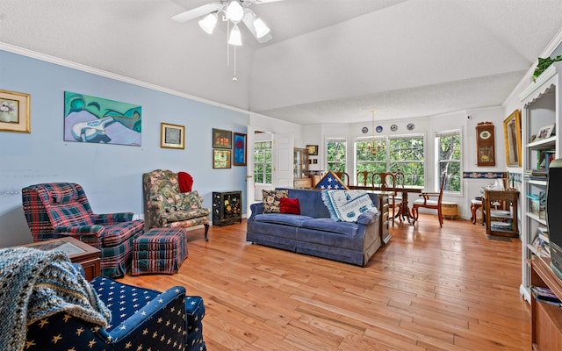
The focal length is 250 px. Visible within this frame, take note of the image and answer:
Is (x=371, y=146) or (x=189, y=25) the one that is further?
(x=371, y=146)

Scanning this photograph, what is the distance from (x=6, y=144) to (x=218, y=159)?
312cm

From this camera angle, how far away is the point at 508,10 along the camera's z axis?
2.79m

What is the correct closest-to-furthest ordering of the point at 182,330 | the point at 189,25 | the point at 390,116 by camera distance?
the point at 182,330, the point at 189,25, the point at 390,116

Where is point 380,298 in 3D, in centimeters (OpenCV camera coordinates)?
(91, 112, 230)

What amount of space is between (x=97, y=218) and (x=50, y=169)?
0.90 meters

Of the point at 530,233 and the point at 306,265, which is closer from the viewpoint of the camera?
the point at 530,233

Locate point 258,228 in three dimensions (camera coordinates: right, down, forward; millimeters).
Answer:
(-343, 814, 3881)

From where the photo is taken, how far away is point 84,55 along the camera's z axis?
3.44 metres

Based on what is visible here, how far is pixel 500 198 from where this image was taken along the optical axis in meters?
4.37

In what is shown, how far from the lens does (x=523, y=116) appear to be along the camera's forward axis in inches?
90.6

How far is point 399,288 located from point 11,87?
16.0 ft

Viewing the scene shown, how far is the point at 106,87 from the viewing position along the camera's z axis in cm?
379

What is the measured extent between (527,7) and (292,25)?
2.88 meters

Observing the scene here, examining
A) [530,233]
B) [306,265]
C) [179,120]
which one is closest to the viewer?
[530,233]

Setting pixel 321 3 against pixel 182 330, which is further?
pixel 321 3

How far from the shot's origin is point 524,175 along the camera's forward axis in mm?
2240

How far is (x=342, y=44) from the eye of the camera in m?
4.20

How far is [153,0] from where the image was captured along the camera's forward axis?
10.9 feet

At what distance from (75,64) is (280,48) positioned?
3.20 metres

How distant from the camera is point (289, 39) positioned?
4531 mm

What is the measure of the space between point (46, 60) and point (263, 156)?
5348 millimetres

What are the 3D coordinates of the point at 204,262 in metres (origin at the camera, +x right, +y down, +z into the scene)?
(-0.96, 1.10, 3.18)
